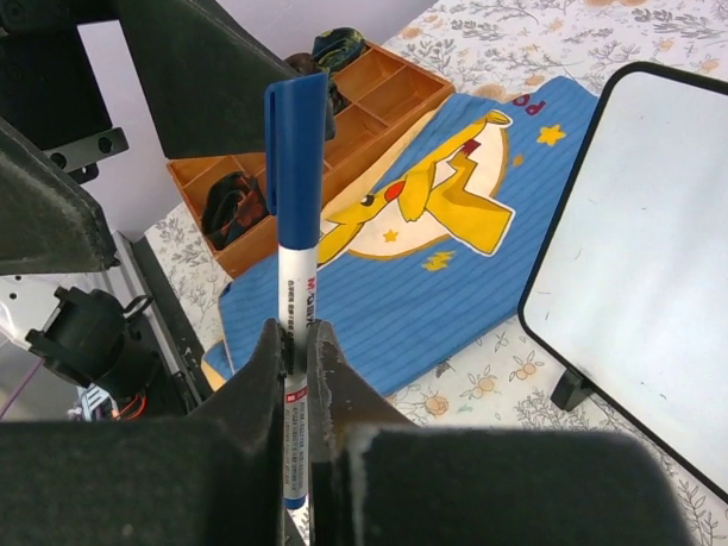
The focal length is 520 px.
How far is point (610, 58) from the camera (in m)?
0.579
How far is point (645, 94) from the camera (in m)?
0.299
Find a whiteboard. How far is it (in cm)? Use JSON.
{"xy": [661, 305], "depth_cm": 30.6}
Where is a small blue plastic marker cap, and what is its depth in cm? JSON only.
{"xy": [294, 96], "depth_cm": 11.1}
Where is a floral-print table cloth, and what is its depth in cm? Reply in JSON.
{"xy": [521, 29], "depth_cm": 67.9}
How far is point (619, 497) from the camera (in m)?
0.030
